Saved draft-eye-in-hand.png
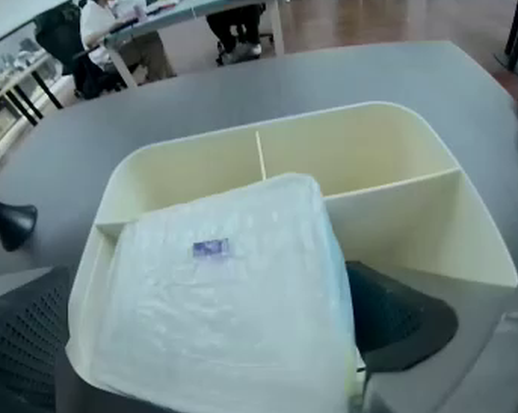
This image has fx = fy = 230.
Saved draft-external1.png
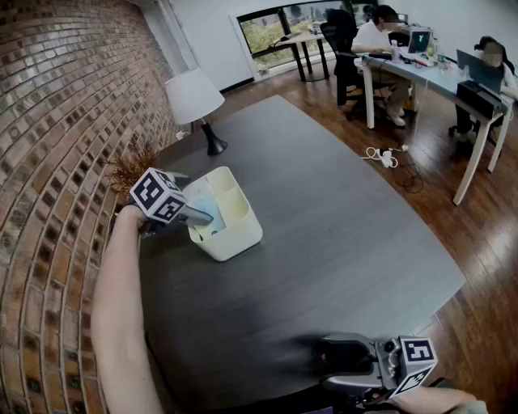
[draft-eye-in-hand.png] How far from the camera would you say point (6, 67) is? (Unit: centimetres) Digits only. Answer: 138.8
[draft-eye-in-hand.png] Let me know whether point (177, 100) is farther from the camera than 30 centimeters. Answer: Yes
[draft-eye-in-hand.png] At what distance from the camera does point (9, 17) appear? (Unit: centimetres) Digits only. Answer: 111.4
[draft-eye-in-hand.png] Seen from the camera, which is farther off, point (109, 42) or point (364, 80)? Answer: point (109, 42)
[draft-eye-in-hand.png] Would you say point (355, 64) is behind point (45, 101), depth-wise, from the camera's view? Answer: No
